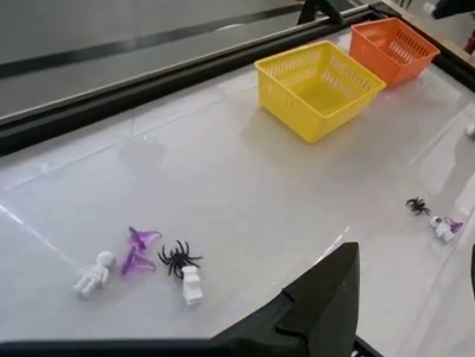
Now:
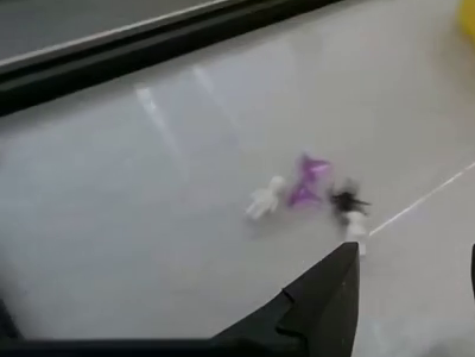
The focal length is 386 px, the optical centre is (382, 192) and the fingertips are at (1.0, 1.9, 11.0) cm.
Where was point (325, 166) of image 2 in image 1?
[155, 235]
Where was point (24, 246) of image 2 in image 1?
out of view
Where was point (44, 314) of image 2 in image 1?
out of view
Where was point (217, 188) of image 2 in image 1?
[39, 273]
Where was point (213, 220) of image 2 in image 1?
[36, 303]
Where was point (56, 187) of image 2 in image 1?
out of view
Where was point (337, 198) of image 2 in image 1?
[170, 259]
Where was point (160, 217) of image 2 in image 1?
out of view
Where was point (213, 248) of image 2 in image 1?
[38, 328]
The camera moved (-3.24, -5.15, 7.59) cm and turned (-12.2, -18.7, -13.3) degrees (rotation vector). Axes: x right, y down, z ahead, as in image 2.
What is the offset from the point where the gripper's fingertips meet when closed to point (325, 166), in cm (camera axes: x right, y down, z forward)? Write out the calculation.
Same point in image 1: (155, 235)
Lens distortion: small
With the camera's turn undone = (155, 235) rotated by (12.2, 18.7, 13.3) degrees = (305, 118)
Parallax in y = 118 − 166 = -48 px
Pixels from centre = 118 − 192 = -74 px
Depth = (focal length × move down − pixels from centre × move ahead) / parallax = (386 × (-5.15) − (-74) × 7.59) / (-48) = (-1987.9 − (-561.66)) / (-48) = -1426.24 / (-48) = 29.7 cm
Right of the camera = (x − centre x) × depth / focal length = (325 − 382) × 29.7 / 386 = -4.4 cm
Down from the camera = (y − centre y) × depth / focal length = (166 − 192) × 29.7 / 386 = -2.0 cm
From the fingertips = (right, down, depth) − fingertips = (-4.4, -2.0, 29.7) − (1.0, 1.9, 11.0) = (-5.4, -3.9, 18.7) cm
Between the fingers? no
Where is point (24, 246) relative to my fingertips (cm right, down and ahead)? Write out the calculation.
Same point in image 1: out of view, so can't triangulate
Depth by eye ≈ 22.0 cm
Right of the camera ≈ -20.7 cm
Down from the camera ≈ 3.1 cm
From the fingertips = (right, down, depth) − fingertips = (-20.7, 3.1, 22.0) − (1.0, 1.9, 11.0) = (-21.7, 1.2, 11.0) cm
Between the fingers? no
